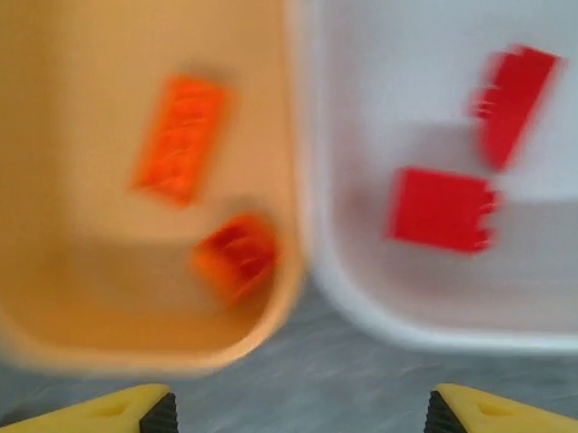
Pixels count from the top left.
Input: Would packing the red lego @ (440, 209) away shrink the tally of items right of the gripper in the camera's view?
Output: yes
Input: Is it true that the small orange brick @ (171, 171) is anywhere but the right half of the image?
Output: yes
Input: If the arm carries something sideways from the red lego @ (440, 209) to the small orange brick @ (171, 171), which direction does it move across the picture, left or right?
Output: left
